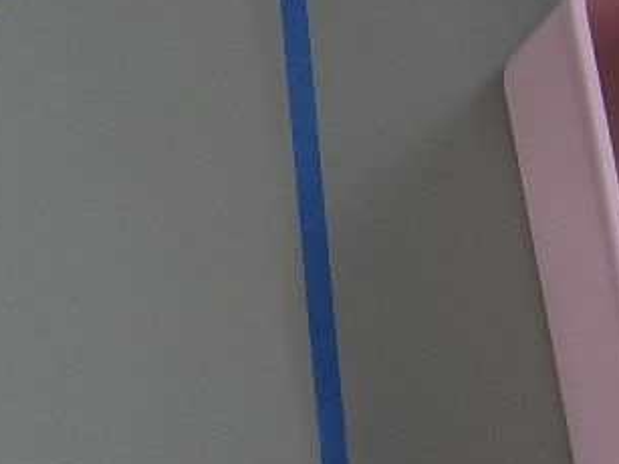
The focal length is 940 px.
Which is at less depth: the surface at (547, 69) or the surface at (527, 261)? Reply in plain English. Answer: That would be the surface at (547, 69).
Give me the range from the camera to the surface at (412, 9). Answer in metres. Reply in plain English. Answer: Somewhere near 0.366m.
Give me the range from the camera to the surface at (49, 180). Answer in metres. Reply in plain English. Answer: I'd estimate 0.354m.
Determine whether the surface at (109, 132) is positioned at a distance of less than 0.51m from the camera. Answer: Yes.
What distance is the surface at (434, 81) from the camera at? Answer in metres. Reply in plain English. Answer: Looks like 0.366m.
So how far away from us is the surface at (281, 289) in this picture? Answer in metres. Reply in plain English. Answer: Depth: 0.361m.
